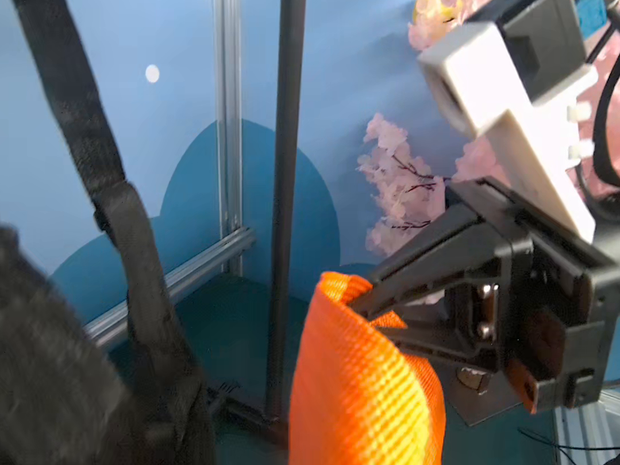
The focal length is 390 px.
Please tell me the depth of the spot at (479, 203) as seen from the camera. [cm]
Roughly 17.5 centimetres.
Find the depth of the spot at (463, 120). [cm]
Roughly 13.7 centimetres.
How far are the spot at (437, 349) and the spot at (299, 2) from each other (cm)?
Roughly 30.5 centimetres.
The spot at (142, 4) and the spot at (463, 120): distance (cm)?
Roughly 59.7 centimetres.
How far is the spot at (473, 198) from the spot at (570, 264) (cm)?
Roughly 5.7 centimetres.
Estimate how far from the lens the spot at (473, 198) is. [cm]
Roughly 17.9 centimetres.
The spot at (299, 2): less than 71 centimetres from camera?
Yes.
I'd like the distance from the camera to the spot at (437, 349). [cm]
Roughly 16.6 centimetres.
